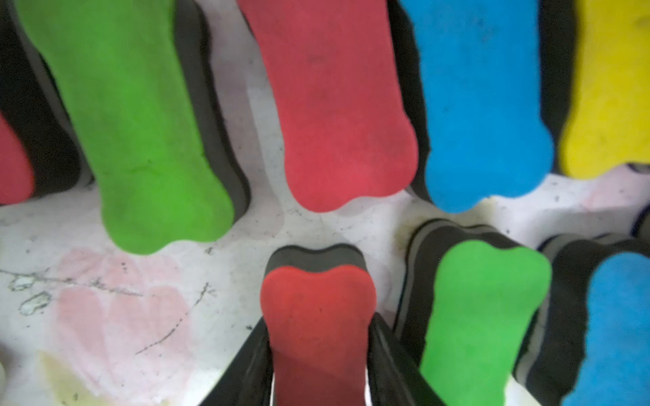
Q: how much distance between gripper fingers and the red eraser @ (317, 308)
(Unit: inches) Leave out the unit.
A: 1.1
